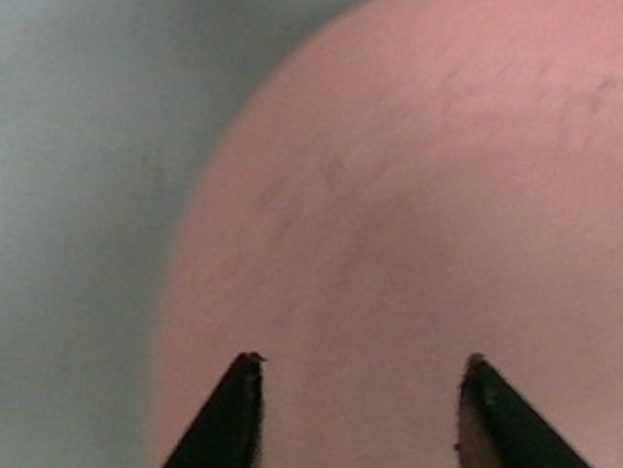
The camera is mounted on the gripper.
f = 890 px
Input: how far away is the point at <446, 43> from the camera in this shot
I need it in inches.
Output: 8.7in
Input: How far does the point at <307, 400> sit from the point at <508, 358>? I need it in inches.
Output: 2.1in
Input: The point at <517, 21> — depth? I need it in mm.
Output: 226mm
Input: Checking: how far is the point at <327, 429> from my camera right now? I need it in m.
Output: 0.204m
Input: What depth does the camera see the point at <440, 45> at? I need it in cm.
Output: 22.1cm
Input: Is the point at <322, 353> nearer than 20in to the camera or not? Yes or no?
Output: yes
